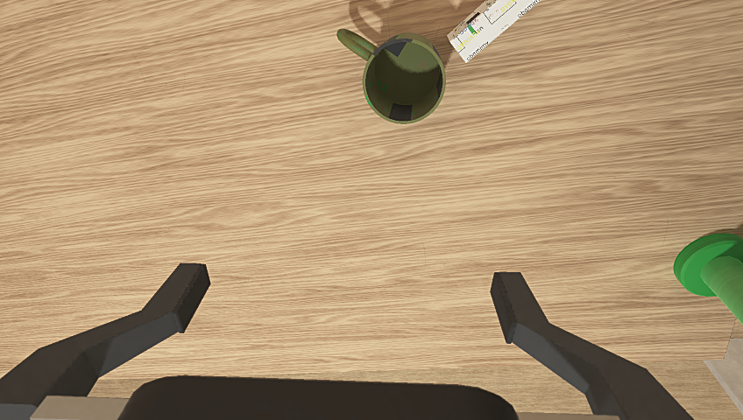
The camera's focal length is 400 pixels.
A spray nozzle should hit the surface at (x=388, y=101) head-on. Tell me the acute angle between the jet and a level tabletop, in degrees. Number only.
3
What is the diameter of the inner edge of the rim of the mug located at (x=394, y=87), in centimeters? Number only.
7.6
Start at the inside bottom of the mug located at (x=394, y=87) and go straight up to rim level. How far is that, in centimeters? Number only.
7.0
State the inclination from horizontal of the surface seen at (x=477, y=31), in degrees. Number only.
0
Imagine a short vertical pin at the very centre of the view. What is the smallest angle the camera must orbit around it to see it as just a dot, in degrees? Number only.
30
